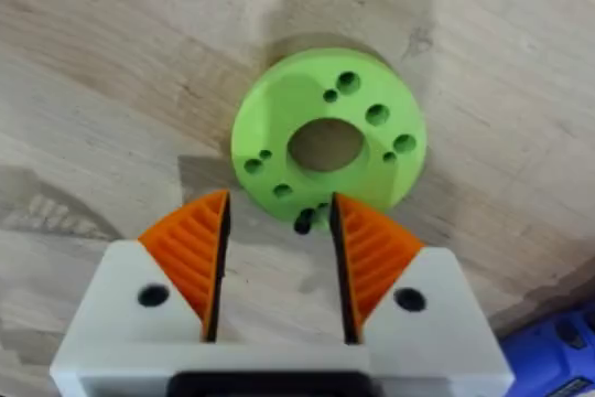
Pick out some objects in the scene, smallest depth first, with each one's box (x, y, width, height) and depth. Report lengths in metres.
green ring disc: [231, 49, 195, 177], 0.163 m
small black screw: [294, 208, 21, 27], 0.190 m

